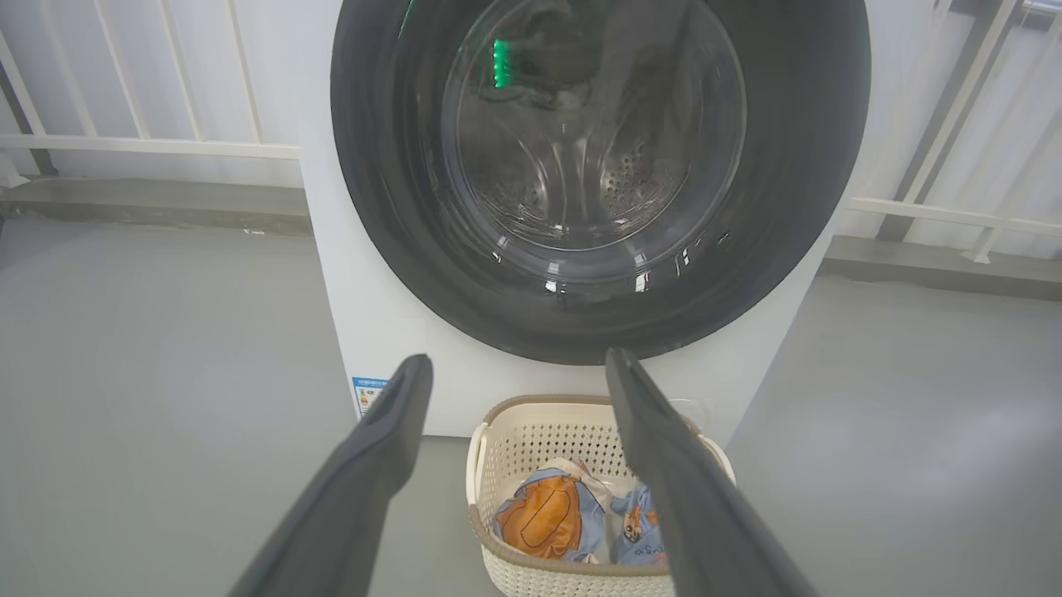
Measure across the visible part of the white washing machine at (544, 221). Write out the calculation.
Real size: about 55.0 cm
Edge pixels: (313, 221), (830, 221)
Size in pixels = 830 - 313 = 517 px
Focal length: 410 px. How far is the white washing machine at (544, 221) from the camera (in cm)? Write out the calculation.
Depth = focal length * real size / size in pixels = 410 * 55.0 / 517 = 43.6 cm
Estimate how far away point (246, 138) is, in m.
1.277
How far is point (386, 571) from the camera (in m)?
0.492
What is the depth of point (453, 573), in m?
0.506
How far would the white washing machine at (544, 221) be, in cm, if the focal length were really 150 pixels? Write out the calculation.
Depth = focal length * real size / size in pixels = 150 * 55.0 / 517 = 16.0 cm
